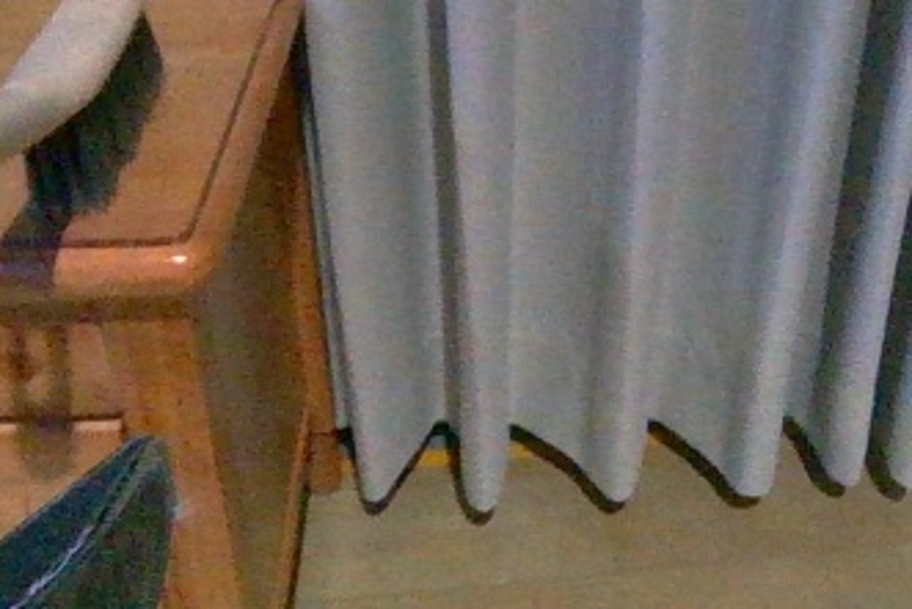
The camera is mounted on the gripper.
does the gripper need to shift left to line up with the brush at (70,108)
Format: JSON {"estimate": true}
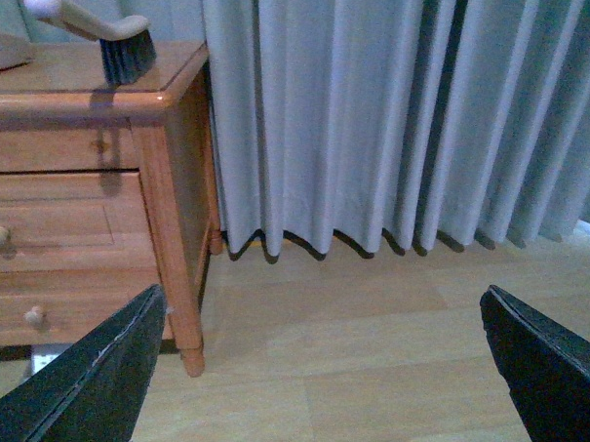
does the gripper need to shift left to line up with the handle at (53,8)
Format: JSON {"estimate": true}
